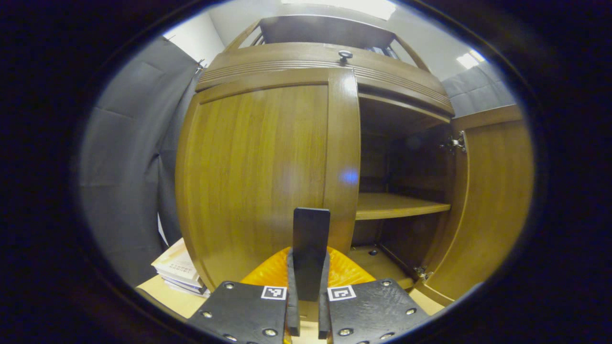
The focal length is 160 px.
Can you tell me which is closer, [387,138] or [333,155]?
[333,155]

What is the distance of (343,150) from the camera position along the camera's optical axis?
16.5 centimetres

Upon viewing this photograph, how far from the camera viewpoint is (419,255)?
29.7cm

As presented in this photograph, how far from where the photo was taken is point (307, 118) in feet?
0.562

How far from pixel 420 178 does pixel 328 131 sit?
0.380 meters

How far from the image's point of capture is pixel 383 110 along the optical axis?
266mm

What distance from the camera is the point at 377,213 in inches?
9.02

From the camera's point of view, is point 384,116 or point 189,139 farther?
point 384,116

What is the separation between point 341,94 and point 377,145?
48.5 cm

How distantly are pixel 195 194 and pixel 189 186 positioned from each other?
21 mm

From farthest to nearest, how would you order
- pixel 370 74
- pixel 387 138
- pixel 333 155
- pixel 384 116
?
pixel 387 138 → pixel 384 116 → pixel 370 74 → pixel 333 155

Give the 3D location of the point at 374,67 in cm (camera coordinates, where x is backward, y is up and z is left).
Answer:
(-21.1, 24.3, -13.8)

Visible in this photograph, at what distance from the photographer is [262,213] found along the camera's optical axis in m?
0.177

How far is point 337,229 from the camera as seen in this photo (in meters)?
0.163

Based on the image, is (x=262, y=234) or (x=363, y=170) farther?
(x=363, y=170)

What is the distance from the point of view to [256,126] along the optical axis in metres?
0.179

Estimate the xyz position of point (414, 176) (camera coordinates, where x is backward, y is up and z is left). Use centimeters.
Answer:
(-40.2, -0.8, -34.7)

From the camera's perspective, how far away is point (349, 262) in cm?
10.3

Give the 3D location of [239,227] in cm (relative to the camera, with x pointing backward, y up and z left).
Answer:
(-18.3, -8.2, 9.1)

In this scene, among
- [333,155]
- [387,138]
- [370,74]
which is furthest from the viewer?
[387,138]

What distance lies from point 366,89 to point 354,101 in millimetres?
102

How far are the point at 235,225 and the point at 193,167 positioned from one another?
0.412 ft

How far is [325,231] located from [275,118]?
155 millimetres
